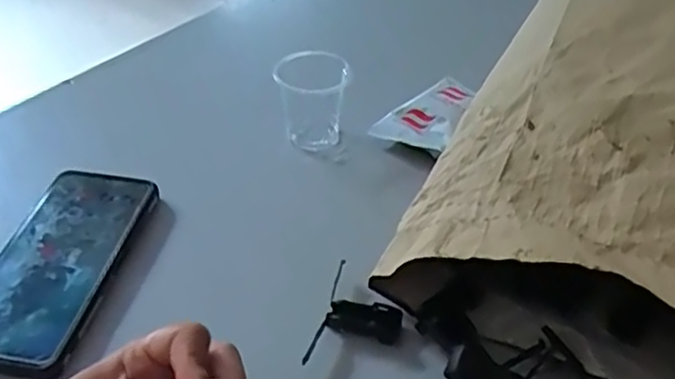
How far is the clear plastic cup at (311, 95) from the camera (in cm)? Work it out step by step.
Endpoints: (311, 50), (311, 152)
True size ≈ 8.3 cm
Size in pixels = 152 − 50 = 102 px
Focal length ≈ 650 px
Distance from the camera = focal length × true size / size in pixels = 650 × 8.3 / 102 = 52.9 cm
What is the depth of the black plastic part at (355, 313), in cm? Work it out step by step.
Endpoints: (344, 259), (303, 365)
True size ≈ 7.0 cm
Size in pixels = √((344 − 303)² + (365 − 259)²) = 114 px
Distance from the camera = focal length × true size / size in pixels = 650 × 7.0 / 114 = 39.9 cm
